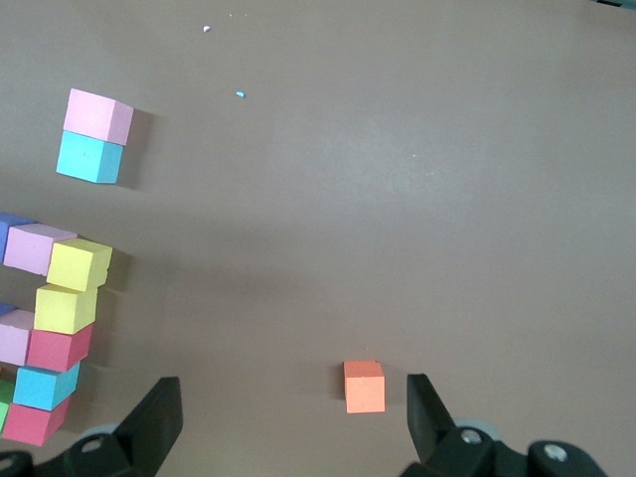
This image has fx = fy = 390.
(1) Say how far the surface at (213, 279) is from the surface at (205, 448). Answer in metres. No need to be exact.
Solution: 0.30 metres
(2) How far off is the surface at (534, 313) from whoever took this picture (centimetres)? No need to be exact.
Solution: 65 centimetres
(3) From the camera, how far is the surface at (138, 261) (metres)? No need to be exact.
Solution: 0.62 metres
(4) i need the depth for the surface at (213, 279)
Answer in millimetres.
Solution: 631 millimetres
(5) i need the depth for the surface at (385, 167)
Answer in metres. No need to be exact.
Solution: 0.61 metres
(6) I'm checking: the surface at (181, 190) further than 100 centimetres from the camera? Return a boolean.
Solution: false
